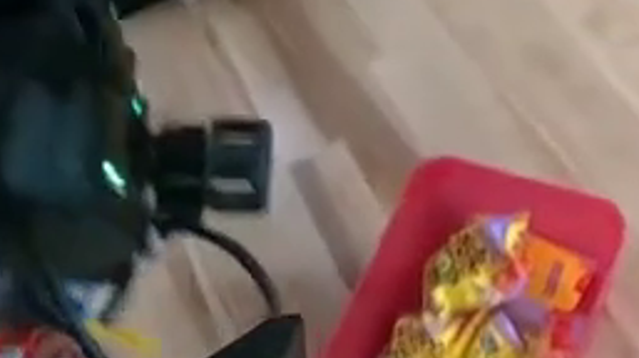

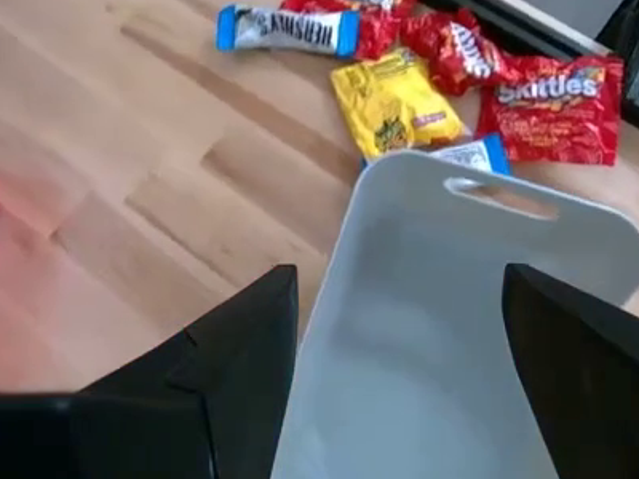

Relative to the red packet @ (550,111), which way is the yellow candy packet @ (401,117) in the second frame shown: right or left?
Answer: left
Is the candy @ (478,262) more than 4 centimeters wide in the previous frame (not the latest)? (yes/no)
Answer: yes
